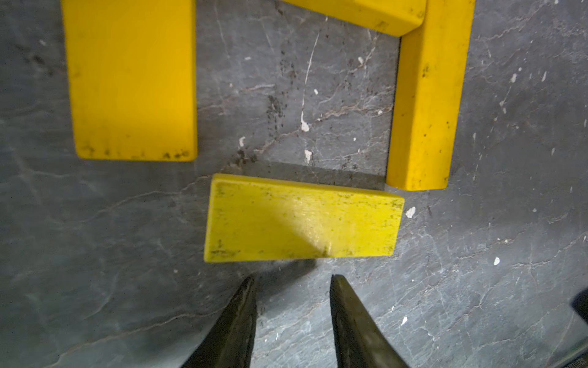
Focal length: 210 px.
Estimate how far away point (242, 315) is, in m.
0.071
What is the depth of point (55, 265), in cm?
7.0
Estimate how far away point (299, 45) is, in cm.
8.6
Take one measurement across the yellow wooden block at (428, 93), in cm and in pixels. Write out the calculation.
Physical size ≈ 3.1 cm
Edge pixels: (396, 88), (460, 98)
Size in pixels = sqrt((460 - 396)^2 + (98 - 88)^2) = 65 px
